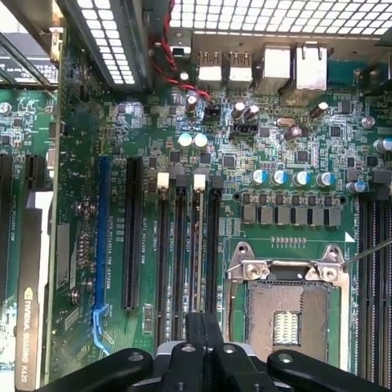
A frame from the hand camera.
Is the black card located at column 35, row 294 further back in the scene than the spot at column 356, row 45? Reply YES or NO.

NO.

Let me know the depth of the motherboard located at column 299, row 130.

19.4 centimetres.

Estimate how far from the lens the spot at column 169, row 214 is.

19.5 centimetres.

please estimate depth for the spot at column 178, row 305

19.3 centimetres.

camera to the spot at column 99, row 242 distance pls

19.2 centimetres.

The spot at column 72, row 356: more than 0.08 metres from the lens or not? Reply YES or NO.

YES.

